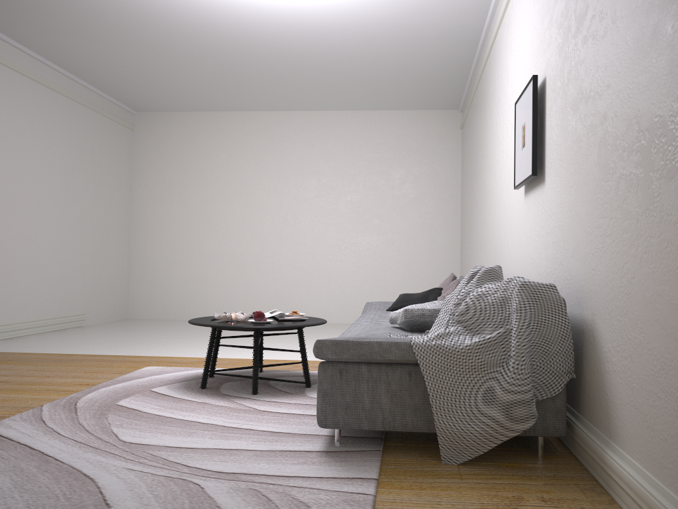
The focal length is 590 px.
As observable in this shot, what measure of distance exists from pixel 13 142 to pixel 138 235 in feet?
9.43

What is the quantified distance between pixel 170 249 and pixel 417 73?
4.61 m

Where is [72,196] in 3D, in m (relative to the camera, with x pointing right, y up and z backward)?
(-3.72, 0.75, -7.52)

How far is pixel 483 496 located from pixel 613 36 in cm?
176

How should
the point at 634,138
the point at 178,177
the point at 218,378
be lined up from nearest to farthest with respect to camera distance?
the point at 634,138, the point at 218,378, the point at 178,177

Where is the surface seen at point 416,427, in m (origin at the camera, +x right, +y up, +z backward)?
(0.23, -0.74, -2.53)

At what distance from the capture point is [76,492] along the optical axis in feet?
6.68

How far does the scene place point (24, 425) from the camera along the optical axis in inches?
114

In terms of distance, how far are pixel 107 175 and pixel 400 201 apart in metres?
4.24

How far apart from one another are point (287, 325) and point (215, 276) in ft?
18.2

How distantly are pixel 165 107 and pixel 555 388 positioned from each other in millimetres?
7916

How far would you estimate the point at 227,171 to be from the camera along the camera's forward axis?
9.00 m

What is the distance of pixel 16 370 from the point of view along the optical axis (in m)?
4.44

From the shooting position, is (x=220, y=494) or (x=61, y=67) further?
(x=61, y=67)

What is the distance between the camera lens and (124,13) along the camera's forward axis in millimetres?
5589

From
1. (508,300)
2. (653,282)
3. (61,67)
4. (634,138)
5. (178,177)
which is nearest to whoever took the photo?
(653,282)

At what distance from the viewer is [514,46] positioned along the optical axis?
4322mm

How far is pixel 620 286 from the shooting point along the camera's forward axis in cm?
210

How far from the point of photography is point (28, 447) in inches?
99.6

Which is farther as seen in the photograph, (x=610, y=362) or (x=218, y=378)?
(x=218, y=378)

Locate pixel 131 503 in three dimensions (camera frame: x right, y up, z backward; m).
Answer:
(-0.77, -0.83, -1.95)

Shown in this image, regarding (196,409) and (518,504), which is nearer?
(518,504)

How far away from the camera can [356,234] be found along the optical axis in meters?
8.82
